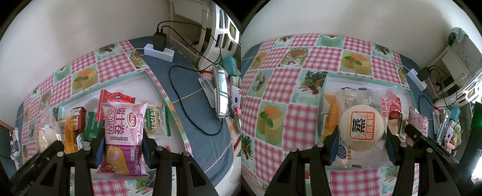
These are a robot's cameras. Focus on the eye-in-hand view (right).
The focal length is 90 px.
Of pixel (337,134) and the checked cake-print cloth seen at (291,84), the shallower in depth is pixel (337,134).
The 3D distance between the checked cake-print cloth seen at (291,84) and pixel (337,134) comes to 0.233 m.
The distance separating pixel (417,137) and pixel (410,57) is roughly 0.541 m.
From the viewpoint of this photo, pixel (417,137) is 0.119 m away.
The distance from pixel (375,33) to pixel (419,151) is 0.482 m.
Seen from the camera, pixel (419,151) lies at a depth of 0.065 m.
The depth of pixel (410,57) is 0.475 m.
